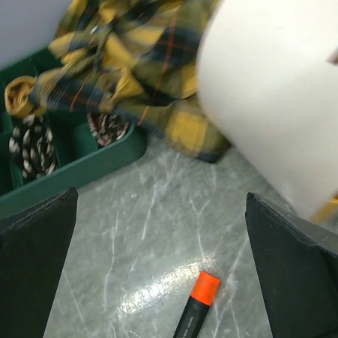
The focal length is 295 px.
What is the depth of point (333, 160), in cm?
19.5
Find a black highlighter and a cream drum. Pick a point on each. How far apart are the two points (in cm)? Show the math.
Black highlighter: pixel (193, 316), depth ≈ 34.8 cm
Cream drum: pixel (293, 93), depth ≈ 20.7 cm
Gap across the image ≈ 24.0 cm
Depth gap = 34.8 − 20.7 = 14.1 cm
Straight-line distance = √(gap across the image² + depth gap²) = √(24.0² + 14.1²) = 27.8 cm
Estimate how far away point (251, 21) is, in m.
0.225
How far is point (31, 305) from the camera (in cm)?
10.2
